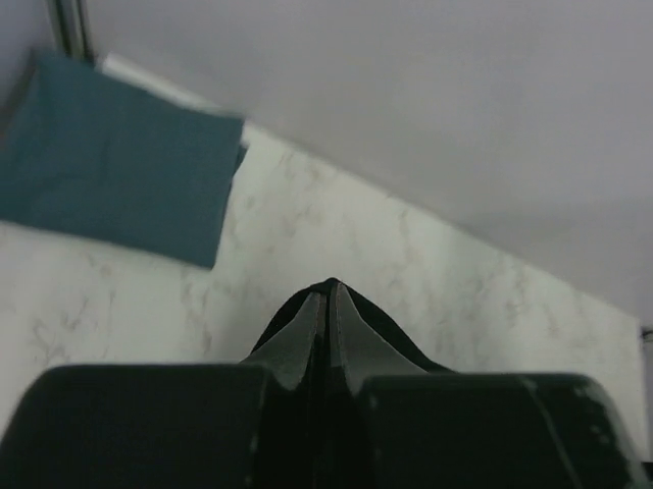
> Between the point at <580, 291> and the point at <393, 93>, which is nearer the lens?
point at <393, 93>
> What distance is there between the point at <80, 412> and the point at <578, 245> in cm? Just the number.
76.7
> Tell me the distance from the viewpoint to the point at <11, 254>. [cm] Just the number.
41.7
